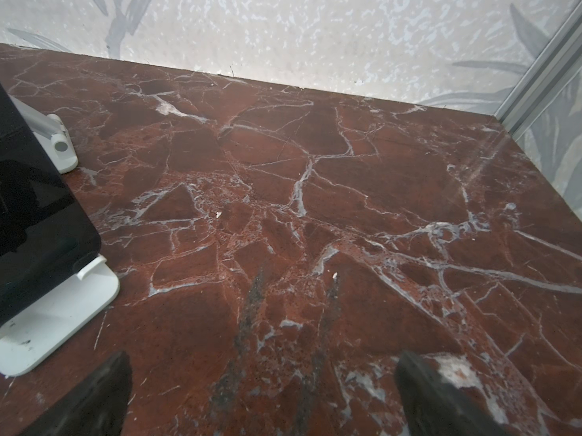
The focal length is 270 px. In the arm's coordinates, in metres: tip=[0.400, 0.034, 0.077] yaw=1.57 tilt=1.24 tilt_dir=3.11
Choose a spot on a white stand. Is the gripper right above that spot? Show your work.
White stand: at (44, 325)
Spot straight below the gripper: (253, 406)
Gap right in the image ≈ -0.119 m
Gap up in the image ≈ 0.031 m
Image right, in the arm's axes = (cos(yaw), sin(yaw)) = (cos(1.57), sin(1.57)) = (0.001, 1.000)
Image up, in the arm's axes = (-sin(yaw), cos(yaw)) = (-1.000, 0.001)
Move = gap right × image right + gap up × image up = -0.119 × (0.001, 1.000) + 0.031 × (-1.000, 0.001) = (-0.031, -0.119) m
New position = tip + move = (0.400, 0.034) + (-0.031, -0.119) = (0.369, -0.085) m
Distance to move = √((-0.031)² + (-0.119)²) = 0.123 m
Lined up (within 0.02 m)? 0.123 ≥ 0.02, so no
